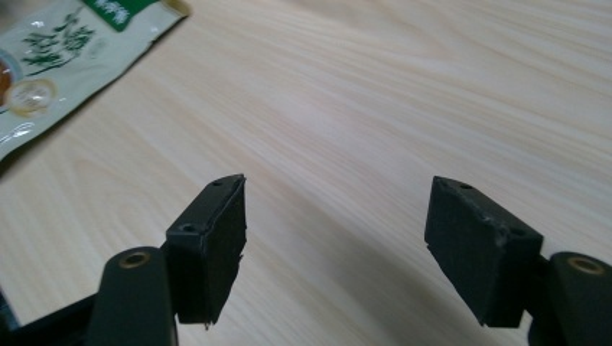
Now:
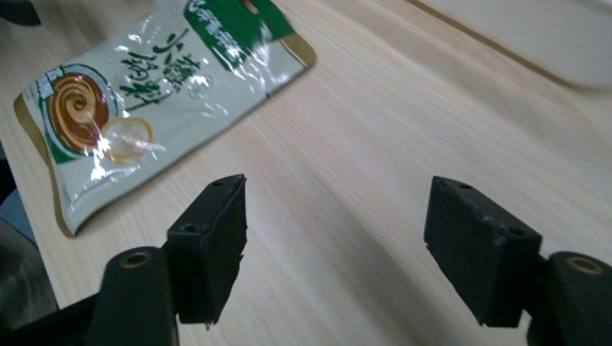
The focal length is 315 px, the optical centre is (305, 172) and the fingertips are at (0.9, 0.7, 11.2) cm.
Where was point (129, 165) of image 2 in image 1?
[35, 116]
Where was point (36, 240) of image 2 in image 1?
out of view
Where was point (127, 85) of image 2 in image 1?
[31, 57]
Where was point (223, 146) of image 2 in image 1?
[123, 92]
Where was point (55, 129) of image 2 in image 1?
out of view
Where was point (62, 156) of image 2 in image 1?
out of view
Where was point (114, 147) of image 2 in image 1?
[20, 105]
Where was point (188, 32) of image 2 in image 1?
[82, 9]
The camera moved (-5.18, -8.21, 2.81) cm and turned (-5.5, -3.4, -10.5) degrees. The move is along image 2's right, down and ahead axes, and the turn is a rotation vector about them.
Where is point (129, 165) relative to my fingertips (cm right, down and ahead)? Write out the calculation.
Match in image 1: (35, 116)
Lens distortion: small
Corrected for the turn = (35, 116) rotated by (5.5, 3.4, 10.5) degrees = (76, 41)
Disparity in y = 41 − 165 = -124 px
Pixels from centre = 41 − 172 = -131 px
Depth = (focal length × move down − pixels from centre × move ahead) ÷ disparity = (315 × (-8.21) − (-131) × 2.81) ÷ (-124) = (-2586.15 − (-368.11)) ÷ (-124) = -2218.04 ÷ (-124) = 17.9 cm
Right of the camera = (x − centre x) × depth ÷ focal length = (129 − 305) × 17.9 ÷ 315 = -10.0 cm
Down from the camera = (y − centre y) × depth ÷ focal length = (165 − 172) × 17.9 ÷ 315 = -0.4 cm
From the fingertips = (right, down, depth) − fingertips = (-10.0, -0.4, 17.9) − (0.9, 0.7, 11.2) = (-10.9, -1.1, 6.7) cm
Between the fingers? no
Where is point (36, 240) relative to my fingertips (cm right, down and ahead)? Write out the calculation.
Match in image 1: out of view, so can't triangulate
Depth ≈ 18.6 cm
Right of the camera ≈ -16.1 cm
Down from the camera ≈ 4.0 cm
From the fingertips = (right, down, depth) − fingertips = (-16.1, 4.0, 18.6) − (0.9, 0.7, 11.2) = (-17.0, 3.3, 7.4) cm
Between the fingers? no
